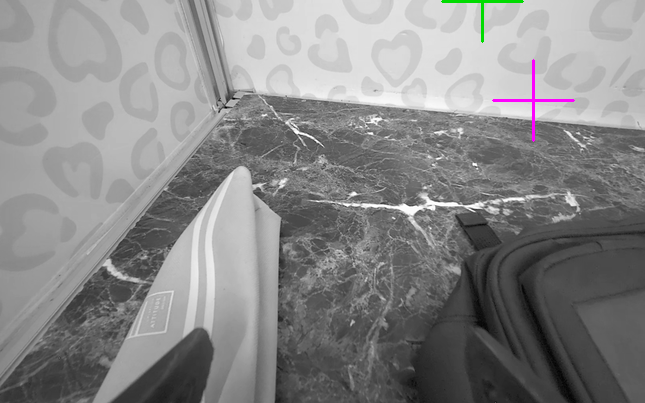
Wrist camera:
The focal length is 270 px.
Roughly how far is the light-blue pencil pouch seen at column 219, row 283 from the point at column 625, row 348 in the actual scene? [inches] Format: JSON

{"answer_in": 8.3}

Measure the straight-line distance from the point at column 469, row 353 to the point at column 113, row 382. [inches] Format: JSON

{"answer_in": 6.8}

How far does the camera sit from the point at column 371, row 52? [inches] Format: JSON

{"answer_in": 15.6}

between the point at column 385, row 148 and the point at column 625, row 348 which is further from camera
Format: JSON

{"answer": "point at column 385, row 148"}

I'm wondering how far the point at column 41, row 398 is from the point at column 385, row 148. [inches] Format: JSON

{"answer_in": 13.5}

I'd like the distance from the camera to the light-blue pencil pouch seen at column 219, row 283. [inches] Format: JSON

{"answer_in": 6.0}

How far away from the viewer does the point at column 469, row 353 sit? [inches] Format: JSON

{"answer_in": 3.6}

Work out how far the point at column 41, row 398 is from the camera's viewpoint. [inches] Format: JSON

{"answer_in": 6.9}

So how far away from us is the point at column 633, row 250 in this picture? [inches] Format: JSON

{"answer_in": 6.1}

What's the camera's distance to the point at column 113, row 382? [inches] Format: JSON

{"answer_in": 5.8}

